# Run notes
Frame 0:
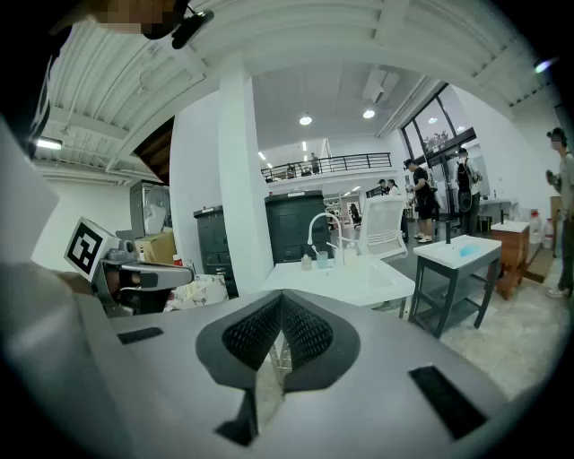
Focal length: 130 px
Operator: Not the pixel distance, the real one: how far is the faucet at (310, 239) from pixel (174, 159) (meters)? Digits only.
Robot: 1.62
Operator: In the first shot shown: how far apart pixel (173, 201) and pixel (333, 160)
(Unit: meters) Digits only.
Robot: 6.75
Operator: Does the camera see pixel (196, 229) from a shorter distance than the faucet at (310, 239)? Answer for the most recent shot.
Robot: nope
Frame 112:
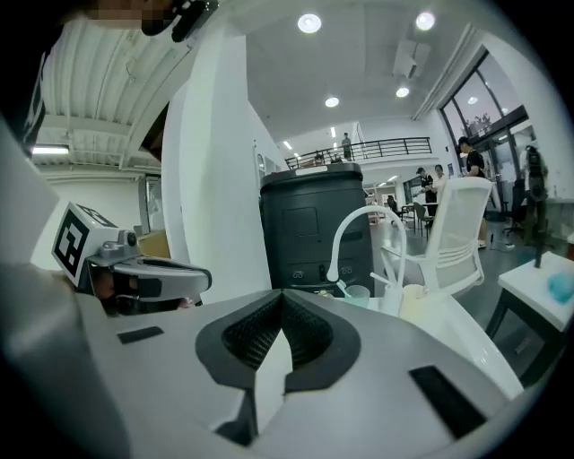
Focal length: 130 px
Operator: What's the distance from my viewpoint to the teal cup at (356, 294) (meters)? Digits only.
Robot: 0.37
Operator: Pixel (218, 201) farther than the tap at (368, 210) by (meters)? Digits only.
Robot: 0.09
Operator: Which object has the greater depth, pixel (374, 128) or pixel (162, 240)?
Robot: pixel (374, 128)
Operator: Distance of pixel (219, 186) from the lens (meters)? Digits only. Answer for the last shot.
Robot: 0.39
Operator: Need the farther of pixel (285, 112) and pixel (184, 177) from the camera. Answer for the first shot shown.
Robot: pixel (285, 112)
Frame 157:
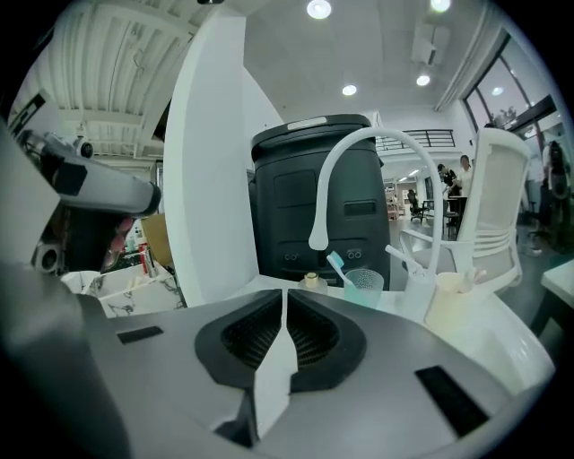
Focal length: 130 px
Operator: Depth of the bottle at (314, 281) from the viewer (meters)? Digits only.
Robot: 0.27
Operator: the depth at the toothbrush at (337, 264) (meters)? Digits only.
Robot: 0.21
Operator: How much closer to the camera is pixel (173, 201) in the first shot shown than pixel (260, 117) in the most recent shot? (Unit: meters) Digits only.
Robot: 0.70
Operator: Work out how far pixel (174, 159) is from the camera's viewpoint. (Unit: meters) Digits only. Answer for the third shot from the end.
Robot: 1.14
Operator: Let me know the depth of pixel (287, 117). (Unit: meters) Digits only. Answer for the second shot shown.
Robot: 4.80
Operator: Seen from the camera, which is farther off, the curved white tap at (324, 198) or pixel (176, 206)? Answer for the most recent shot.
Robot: pixel (176, 206)
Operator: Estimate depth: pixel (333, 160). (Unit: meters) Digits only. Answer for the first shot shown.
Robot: 6.09
